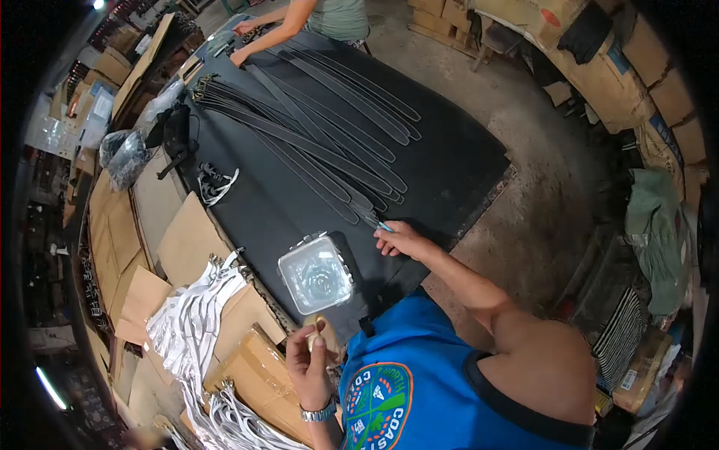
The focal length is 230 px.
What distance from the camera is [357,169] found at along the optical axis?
57.8cm

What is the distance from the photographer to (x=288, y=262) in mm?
577

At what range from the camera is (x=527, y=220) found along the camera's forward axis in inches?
48.74

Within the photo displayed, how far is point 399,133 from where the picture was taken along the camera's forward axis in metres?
0.581

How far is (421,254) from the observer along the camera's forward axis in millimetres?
465

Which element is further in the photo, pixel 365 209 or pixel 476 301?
pixel 365 209

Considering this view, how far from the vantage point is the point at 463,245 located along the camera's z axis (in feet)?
4.262

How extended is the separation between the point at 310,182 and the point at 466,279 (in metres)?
0.451

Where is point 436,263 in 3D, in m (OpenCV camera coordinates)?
(0.147, 0.056, 0.447)

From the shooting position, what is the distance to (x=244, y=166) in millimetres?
646

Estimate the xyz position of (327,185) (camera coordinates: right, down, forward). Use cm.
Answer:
(-9.5, -13.0, 58.4)

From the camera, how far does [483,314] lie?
14.75 inches

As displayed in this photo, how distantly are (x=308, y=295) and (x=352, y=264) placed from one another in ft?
0.453

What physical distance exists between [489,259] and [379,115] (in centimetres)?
110.0

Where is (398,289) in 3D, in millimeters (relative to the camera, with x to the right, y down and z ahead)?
(89, 138, 572)

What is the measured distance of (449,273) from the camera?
43.2 cm

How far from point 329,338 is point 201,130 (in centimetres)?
91.4

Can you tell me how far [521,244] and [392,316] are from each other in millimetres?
1209

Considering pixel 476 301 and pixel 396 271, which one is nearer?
pixel 476 301

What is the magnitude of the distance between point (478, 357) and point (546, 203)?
1.535m
